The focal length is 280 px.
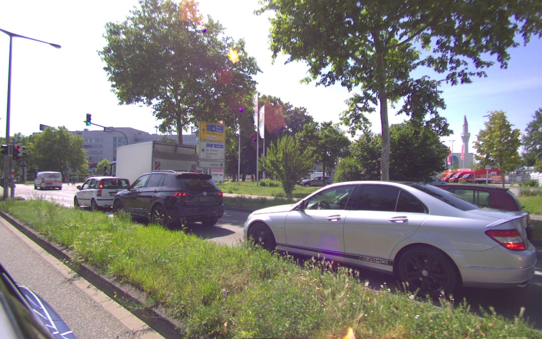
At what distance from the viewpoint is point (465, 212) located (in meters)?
3.28

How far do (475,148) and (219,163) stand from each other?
19504 mm

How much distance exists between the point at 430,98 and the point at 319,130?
18.4 metres

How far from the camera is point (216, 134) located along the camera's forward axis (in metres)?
18.7

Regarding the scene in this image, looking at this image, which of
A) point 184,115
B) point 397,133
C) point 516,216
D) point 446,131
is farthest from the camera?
point 184,115

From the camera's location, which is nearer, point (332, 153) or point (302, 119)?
point (332, 153)

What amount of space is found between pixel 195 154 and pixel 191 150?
314 mm

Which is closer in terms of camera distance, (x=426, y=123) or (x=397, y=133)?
(x=426, y=123)

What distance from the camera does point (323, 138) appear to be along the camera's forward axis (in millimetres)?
29570

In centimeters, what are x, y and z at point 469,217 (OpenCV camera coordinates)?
(234, 55, 326)

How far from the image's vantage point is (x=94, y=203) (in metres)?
11.6

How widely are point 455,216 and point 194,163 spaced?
524 inches

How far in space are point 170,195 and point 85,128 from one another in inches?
693

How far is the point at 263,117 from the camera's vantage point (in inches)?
1663

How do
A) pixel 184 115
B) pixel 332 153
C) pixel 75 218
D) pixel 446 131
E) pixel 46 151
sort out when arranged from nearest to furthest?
pixel 75 218, pixel 446 131, pixel 184 115, pixel 332 153, pixel 46 151

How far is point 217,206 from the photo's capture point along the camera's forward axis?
797 centimetres

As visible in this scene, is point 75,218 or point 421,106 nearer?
point 75,218

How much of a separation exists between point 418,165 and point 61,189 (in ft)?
115

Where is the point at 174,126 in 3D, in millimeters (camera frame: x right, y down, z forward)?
(-8127, -3558, 24865)

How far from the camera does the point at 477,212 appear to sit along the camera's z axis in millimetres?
3190

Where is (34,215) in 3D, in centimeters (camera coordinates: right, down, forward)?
(-732, 145, 887)

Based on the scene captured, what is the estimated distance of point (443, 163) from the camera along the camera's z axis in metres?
18.1

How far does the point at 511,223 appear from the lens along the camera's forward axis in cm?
304
